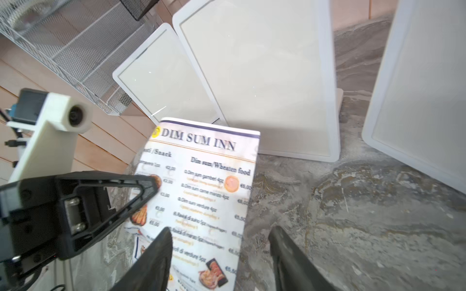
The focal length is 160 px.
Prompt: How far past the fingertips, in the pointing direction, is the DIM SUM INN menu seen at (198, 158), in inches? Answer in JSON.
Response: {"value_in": 3.0}

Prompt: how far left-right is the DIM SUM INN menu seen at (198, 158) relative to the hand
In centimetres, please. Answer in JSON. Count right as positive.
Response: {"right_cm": -2.7}

